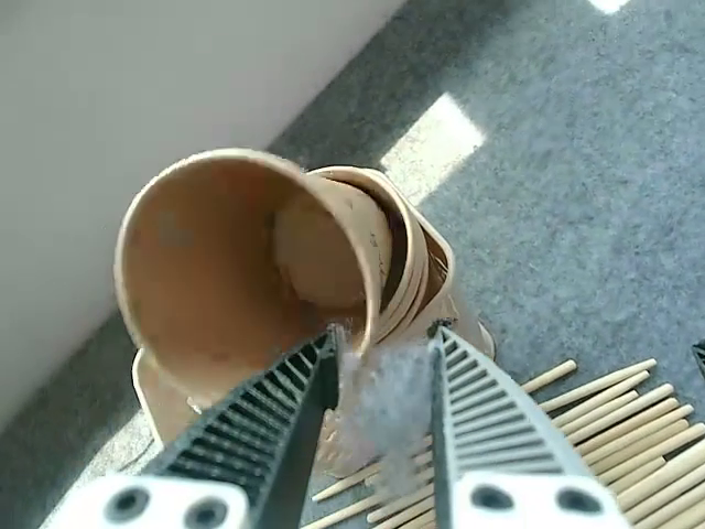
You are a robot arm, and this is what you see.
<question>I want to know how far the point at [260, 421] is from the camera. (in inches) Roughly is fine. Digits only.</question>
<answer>4</answer>
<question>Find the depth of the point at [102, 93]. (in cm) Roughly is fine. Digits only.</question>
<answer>35</answer>
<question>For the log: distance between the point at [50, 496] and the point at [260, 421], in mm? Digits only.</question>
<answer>423</answer>
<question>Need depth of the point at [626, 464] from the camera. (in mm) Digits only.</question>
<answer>276</answer>
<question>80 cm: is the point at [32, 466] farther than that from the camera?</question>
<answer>No</answer>
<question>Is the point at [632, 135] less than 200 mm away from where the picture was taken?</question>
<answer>No</answer>
